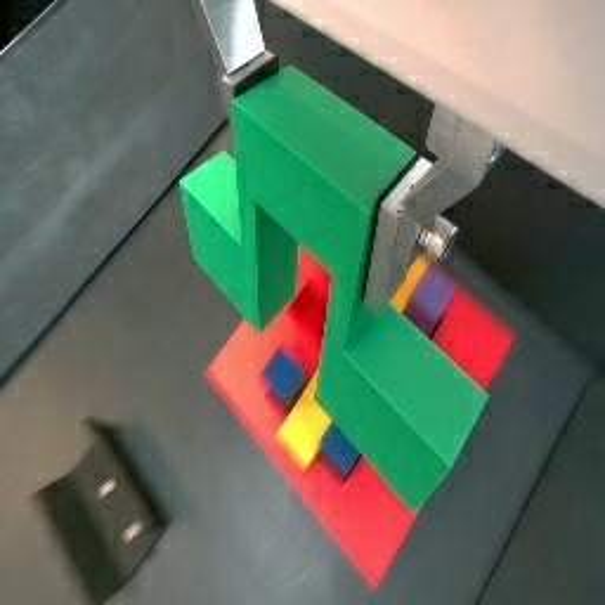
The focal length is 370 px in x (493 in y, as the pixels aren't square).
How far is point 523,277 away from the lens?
41.1 centimetres

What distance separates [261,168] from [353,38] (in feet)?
0.20

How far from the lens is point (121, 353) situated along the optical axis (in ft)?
1.57

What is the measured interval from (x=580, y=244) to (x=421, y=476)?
30.6 centimetres

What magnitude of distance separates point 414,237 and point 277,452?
0.30 meters

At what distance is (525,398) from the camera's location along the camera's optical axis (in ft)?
1.34

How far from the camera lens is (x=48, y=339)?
495mm

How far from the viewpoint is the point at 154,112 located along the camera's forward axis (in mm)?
519

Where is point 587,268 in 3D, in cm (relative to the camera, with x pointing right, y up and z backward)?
(27.8, 2.4, -34.8)

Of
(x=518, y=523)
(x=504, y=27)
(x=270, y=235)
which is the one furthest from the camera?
(x=518, y=523)

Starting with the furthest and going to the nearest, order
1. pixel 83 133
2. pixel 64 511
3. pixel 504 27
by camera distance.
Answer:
pixel 83 133 → pixel 64 511 → pixel 504 27

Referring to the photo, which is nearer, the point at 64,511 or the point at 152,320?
the point at 64,511

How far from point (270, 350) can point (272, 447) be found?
7.7 centimetres

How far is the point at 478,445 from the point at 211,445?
11.85 inches

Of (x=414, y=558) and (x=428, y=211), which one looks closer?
(x=428, y=211)

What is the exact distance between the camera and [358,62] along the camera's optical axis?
43.6 cm

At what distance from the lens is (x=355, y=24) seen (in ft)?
0.26

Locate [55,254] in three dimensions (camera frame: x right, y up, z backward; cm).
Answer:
(-32.0, 4.8, -48.7)

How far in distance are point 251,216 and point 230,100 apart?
0.04 metres

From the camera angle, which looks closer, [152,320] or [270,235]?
[270,235]

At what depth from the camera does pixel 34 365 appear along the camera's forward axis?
487mm

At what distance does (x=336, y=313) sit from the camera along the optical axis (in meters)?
0.14

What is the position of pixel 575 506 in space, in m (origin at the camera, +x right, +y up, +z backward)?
(0.264, -0.145, -0.346)
